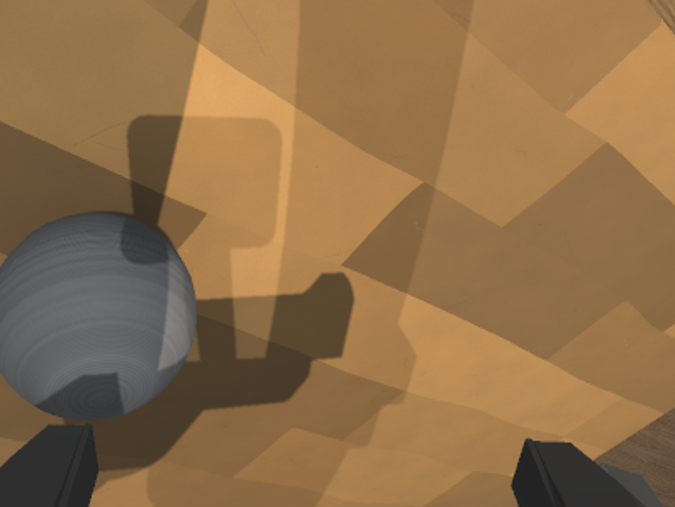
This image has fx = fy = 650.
What's the forward offset of the ball @ [90, 316] from the fingertips along the tool axis? Around 4.3 centimetres forward.
What's the forward offset of the spot at [504, 404] from the fingertips along the tool axis? Around 19.5 centimetres forward.
What's the forward offset of the spot at [647, 302] from the fingertips along the tool axis? Around 19.7 centimetres forward.
What's the forward offset of the spot at [662, 289] from the fingertips along the tool axis? Around 19.6 centimetres forward.
Find the gripper-frame vertical offset from the pointing axis to the ball @ [90, 316]. 0.2 centimetres up.
Which side would I find the spot at [647, 302] on relative to my fingers, left or right? Confirmed: right.
For alignment with the ball @ [90, 316], what lateral step should the arm take? My estimate is 5.8 centimetres to the left.
